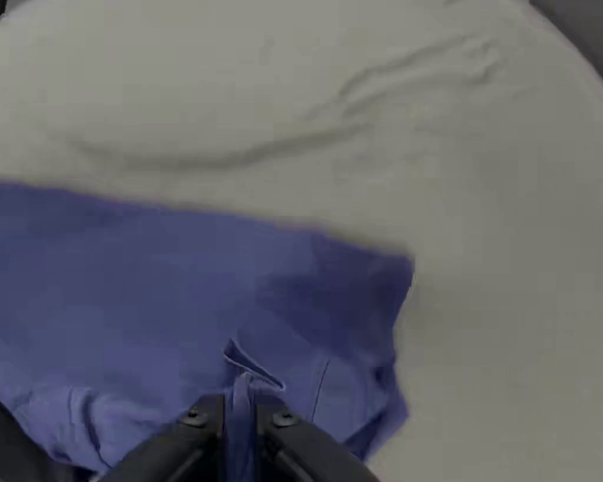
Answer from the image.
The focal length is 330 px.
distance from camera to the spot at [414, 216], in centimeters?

28.3 cm

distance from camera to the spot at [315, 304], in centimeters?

23.4 cm

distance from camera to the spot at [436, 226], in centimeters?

28.0 cm

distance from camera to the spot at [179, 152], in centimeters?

30.6 cm

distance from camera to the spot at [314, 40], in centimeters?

45.5 cm

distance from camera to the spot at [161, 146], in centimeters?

31.0 cm

